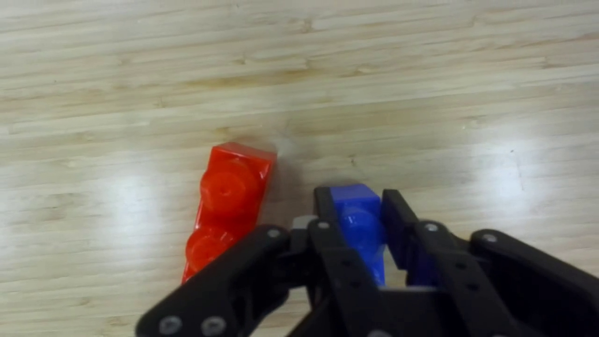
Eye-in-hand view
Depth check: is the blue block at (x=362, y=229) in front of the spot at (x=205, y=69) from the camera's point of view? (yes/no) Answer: Yes.
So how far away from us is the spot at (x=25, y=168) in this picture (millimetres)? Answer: Approximately 214 mm.
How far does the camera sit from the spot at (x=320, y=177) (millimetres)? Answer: Approximately 212 mm.
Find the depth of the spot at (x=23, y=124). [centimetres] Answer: Approximately 20.9 cm.
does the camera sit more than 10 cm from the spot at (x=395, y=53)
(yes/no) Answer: Yes.
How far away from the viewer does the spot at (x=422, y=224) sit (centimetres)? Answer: Approximately 12.9 cm.
